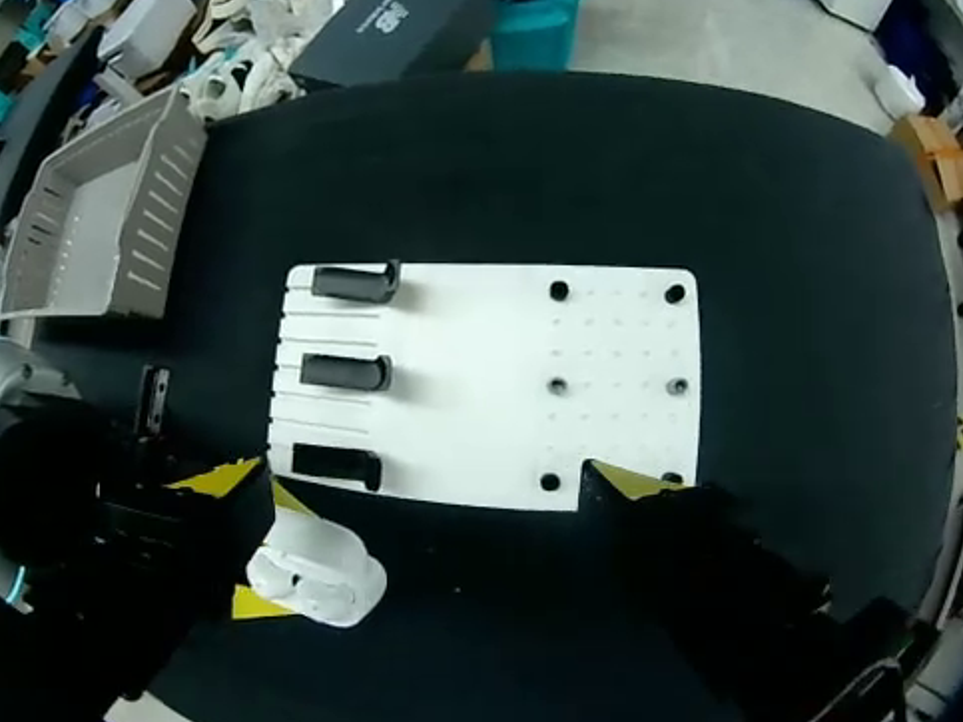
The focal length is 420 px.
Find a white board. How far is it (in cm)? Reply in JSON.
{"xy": [479, 389], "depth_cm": 26.4}
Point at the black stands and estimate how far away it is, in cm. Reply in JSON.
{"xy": [343, 371], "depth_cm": 25.9}
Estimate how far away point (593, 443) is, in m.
0.239
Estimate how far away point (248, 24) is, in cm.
74.6
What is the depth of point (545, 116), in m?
0.309
